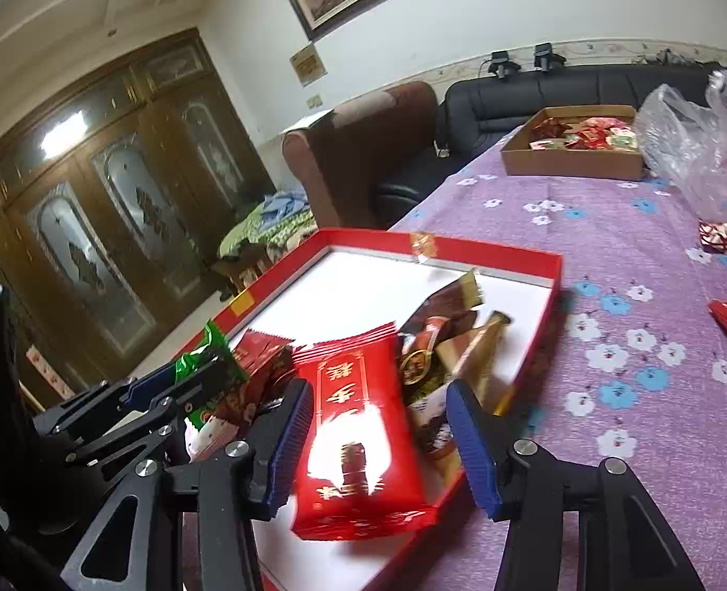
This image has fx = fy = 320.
Query: camera to the surface at (290,67) distance pls
A) 0.69 m B) 2.11 m C) 1.46 m D) 1.00 m
Result: B) 2.11 m
Query: the surface at (173,114) or the surface at (565,154) nearer to camera
A) the surface at (173,114) B) the surface at (565,154)
Result: B) the surface at (565,154)
Query: The surface at (552,234) further away than the surface at (503,82)?
A) No B) Yes
Result: A) No
